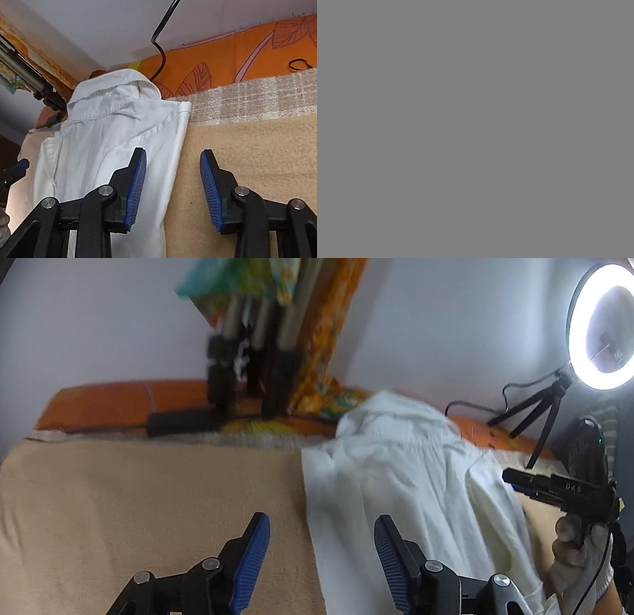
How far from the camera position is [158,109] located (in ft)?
0.503

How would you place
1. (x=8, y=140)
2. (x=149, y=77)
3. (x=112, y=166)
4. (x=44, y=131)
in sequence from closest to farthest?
(x=112, y=166)
(x=149, y=77)
(x=44, y=131)
(x=8, y=140)

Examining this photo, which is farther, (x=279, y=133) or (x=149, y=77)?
(x=149, y=77)

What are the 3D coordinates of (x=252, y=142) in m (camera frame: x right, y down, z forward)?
(0.060, 0.010, 0.112)

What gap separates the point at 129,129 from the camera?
0.533 ft

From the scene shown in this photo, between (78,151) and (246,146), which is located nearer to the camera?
(246,146)

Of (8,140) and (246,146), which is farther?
(8,140)

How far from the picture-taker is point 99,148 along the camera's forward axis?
0.181 meters

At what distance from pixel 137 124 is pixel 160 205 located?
7.1cm

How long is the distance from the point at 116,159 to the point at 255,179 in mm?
106

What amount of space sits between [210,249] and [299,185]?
6.4cm

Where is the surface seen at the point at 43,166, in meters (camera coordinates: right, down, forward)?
(-0.153, 0.054, 0.221)

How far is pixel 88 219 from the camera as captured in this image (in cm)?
6.4

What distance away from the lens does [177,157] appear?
0.422 feet

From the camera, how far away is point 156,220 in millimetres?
116

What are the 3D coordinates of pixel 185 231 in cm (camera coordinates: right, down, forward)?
(1.7, 6.9, 11.5)

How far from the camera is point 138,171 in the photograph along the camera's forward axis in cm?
10.3

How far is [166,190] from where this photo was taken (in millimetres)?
122

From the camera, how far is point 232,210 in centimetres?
6.6

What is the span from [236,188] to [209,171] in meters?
0.020

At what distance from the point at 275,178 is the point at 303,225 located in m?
0.048

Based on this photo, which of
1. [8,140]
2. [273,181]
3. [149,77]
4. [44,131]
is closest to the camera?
[273,181]

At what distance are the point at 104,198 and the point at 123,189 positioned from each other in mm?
12
